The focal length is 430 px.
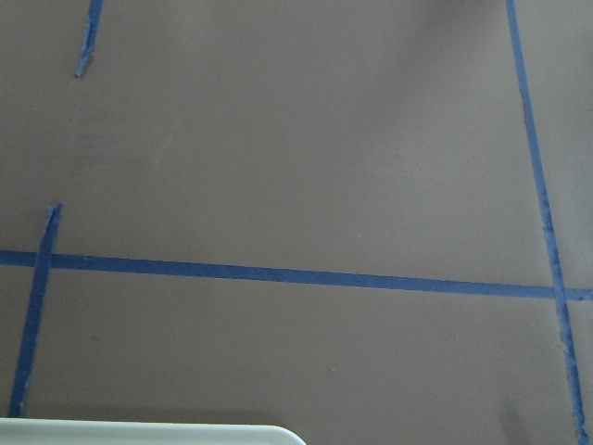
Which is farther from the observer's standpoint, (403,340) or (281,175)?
(281,175)

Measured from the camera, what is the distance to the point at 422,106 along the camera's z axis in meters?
0.392

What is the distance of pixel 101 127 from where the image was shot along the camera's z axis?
13.05 inches

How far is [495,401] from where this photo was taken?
1.067 feet

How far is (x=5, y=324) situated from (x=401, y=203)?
301 mm

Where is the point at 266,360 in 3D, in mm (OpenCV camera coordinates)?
(-22, 95, 304)

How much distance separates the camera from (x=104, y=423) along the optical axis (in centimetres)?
27.3

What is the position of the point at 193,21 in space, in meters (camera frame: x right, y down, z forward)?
(-0.090, -0.177, 0.374)

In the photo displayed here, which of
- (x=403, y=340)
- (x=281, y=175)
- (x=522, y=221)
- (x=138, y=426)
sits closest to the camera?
(x=138, y=426)

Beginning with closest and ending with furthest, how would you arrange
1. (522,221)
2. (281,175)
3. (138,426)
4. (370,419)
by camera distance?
(138,426) < (370,419) < (281,175) < (522,221)

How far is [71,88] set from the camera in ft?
1.103

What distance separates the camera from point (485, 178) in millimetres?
382

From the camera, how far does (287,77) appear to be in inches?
14.78

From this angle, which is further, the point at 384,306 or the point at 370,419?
the point at 384,306

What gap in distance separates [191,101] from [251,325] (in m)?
0.186

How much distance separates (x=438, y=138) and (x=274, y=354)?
0.235m

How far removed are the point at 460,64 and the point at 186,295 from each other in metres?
0.330

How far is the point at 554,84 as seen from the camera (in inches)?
16.93

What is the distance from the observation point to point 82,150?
324 mm

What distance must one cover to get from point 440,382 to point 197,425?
177mm

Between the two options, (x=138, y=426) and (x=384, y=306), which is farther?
(x=384, y=306)

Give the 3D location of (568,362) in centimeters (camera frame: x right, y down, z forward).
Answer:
(21.9, 11.0, 34.6)

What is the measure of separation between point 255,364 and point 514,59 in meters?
0.383
